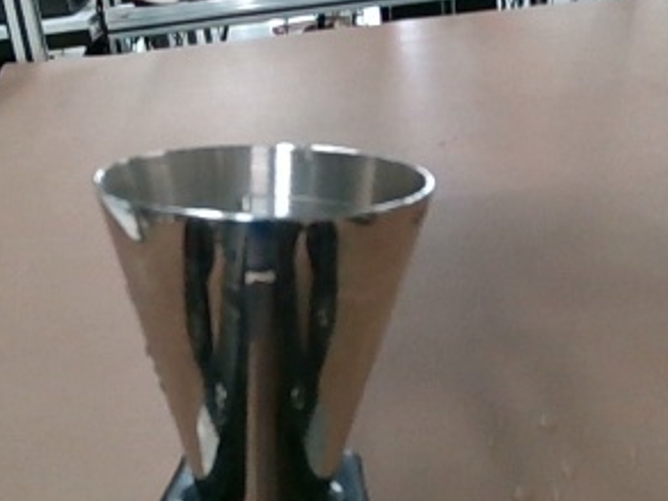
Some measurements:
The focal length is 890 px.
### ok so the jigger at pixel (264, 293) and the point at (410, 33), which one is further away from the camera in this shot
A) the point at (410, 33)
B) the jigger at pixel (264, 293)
A) the point at (410, 33)

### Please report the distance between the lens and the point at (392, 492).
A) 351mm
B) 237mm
A) 351mm

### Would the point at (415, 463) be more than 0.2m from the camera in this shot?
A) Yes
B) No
A) Yes

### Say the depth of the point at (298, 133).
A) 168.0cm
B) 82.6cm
B) 82.6cm

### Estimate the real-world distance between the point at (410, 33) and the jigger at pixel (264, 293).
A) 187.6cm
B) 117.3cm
B) 117.3cm

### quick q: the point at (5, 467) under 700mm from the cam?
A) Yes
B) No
A) Yes

